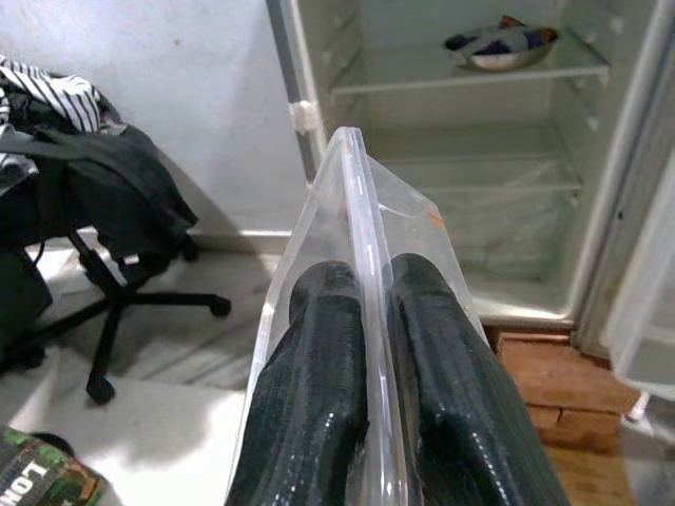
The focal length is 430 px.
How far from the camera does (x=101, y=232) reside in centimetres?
81.6

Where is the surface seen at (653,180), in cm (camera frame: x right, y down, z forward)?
(37.4, -8.0, 49.9)

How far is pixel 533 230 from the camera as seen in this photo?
29.78 inches

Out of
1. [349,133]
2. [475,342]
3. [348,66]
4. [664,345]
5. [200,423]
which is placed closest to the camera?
[475,342]

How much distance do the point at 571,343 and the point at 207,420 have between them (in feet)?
2.518

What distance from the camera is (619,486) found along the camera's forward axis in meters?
0.742

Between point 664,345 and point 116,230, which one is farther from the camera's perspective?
point 116,230

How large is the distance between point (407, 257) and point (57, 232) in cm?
94.5

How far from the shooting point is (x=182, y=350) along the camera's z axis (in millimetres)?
1134

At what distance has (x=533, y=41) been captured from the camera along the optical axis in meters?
0.573

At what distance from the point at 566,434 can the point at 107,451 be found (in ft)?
3.118

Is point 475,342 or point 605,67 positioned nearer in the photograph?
point 475,342

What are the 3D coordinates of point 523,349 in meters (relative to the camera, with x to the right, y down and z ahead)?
(0.339, 0.182, 0.766)

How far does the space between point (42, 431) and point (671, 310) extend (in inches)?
49.18

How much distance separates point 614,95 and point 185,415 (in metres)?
1.007

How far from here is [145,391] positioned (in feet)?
3.447

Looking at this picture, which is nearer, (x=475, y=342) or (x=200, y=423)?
(x=475, y=342)

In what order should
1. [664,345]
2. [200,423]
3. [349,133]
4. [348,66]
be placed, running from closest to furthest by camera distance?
[349,133], [664,345], [348,66], [200,423]

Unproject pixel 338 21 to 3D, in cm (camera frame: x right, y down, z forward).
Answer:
(0.4, -35.1, 65.7)

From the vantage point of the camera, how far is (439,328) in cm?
6.8

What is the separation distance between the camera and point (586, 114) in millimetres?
627

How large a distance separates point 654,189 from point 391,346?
22.30 inches

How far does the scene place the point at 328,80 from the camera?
2.062 ft
